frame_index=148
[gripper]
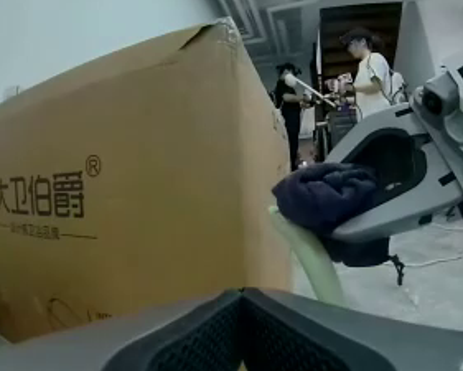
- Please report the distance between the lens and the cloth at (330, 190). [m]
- 0.165 m.
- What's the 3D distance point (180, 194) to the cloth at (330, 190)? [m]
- 0.205 m.
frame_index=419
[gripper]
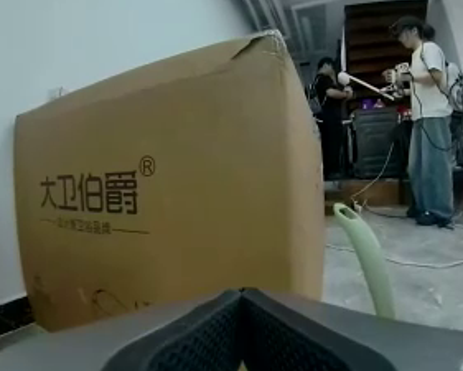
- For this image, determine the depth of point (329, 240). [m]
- 1.462 m.
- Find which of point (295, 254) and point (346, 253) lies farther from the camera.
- Point (346, 253).
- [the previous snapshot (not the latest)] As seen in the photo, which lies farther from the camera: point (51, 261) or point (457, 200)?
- Point (51, 261).
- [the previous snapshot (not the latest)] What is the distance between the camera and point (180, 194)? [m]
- 0.319 m.
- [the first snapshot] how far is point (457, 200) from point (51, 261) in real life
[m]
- 0.567 m.
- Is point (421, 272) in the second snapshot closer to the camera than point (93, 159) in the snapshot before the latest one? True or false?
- False.
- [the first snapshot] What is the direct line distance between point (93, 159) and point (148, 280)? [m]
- 0.200 m.
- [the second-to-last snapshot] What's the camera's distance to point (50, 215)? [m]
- 0.392 m.
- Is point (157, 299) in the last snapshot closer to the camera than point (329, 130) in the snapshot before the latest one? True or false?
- True.
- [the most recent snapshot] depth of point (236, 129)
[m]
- 0.343 m.
